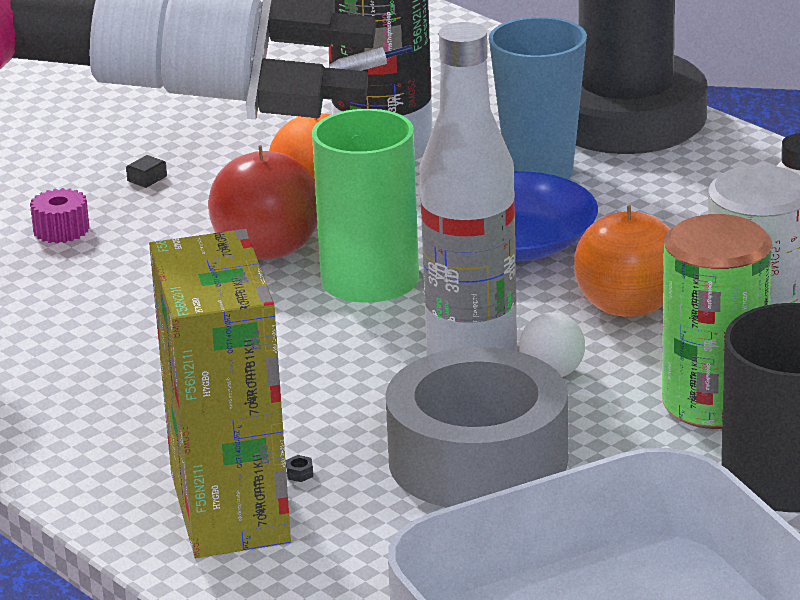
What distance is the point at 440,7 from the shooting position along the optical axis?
2270 millimetres

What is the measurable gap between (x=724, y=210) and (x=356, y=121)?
28.8 centimetres

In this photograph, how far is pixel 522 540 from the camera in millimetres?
1539

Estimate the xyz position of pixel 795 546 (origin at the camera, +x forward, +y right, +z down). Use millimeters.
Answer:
(1473, 217, 135)

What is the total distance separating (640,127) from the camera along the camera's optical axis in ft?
6.57

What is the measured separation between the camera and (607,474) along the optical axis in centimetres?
154.7

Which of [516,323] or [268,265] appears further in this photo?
[268,265]

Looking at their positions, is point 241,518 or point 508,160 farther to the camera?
point 508,160

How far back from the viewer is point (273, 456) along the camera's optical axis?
155.8 centimetres

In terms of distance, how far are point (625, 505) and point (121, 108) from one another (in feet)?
2.34

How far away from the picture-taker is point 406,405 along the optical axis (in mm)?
1629

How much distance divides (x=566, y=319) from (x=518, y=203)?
0.744ft

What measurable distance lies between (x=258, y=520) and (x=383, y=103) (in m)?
0.50

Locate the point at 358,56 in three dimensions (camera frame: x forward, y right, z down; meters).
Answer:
(1.633, -0.025, -0.148)

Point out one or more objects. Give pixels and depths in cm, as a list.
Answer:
- plug (368, 59): 163.3 cm

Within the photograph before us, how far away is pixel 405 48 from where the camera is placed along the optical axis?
1639mm

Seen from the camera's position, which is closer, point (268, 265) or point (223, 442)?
point (223, 442)

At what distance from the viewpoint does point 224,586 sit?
155.5 cm
